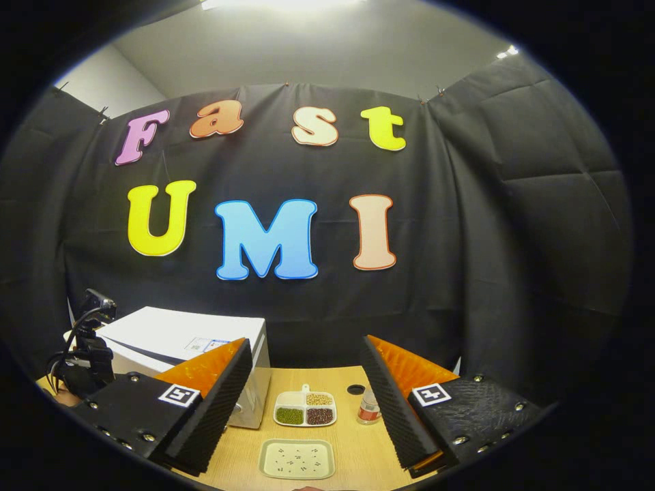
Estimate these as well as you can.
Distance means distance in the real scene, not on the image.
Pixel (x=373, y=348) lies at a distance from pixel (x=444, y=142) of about 40.8 in.
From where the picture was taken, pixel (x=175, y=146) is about 24.1 in away.
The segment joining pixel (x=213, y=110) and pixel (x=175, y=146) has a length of 9.4 in.
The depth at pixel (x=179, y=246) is 24.6 in.
